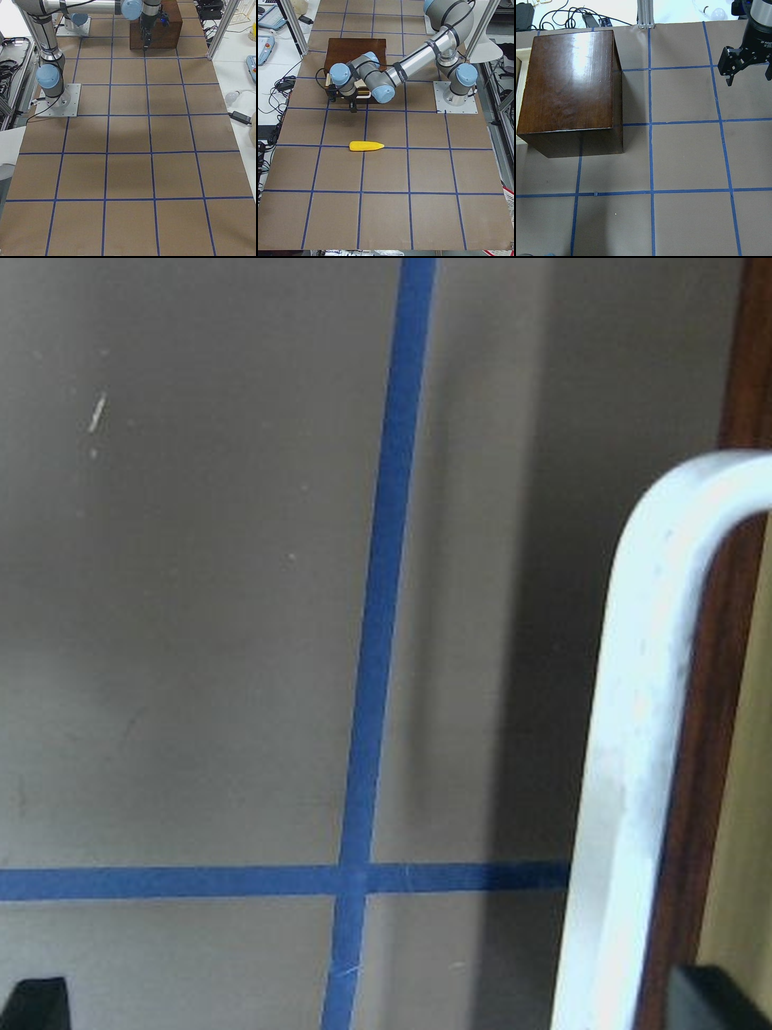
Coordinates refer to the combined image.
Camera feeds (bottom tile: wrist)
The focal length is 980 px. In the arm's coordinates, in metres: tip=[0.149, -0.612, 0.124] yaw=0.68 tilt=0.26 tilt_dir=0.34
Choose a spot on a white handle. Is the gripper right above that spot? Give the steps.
White handle: at (640, 768)
Spot straight below the gripper: (219, 753)
Offset right in the picture ≈ 0.037 m
Offset up in the picture ≈ 0.041 m
Picture right, in the arm's axes = (cos(yaw), sin(yaw)) = (cos(0.68), sin(0.68)) = (0.778, 0.629)
Picture up, in the arm's axes = (-sin(yaw), cos(yaw)) = (-0.629, 0.778)
Move = offset right × picture right + offset up × picture up = 0.037 × (0.778, 0.629) + 0.041 × (-0.629, 0.778) = (0.003, 0.055) m
Target = tip + move = (0.149, -0.612) + (0.003, 0.055) = (0.152, -0.557) m
Length of the move = √(0.003² + 0.055²) = 0.055 m
Lined up (within 0.02 m)? 0.055 ≥ 0.02, so no
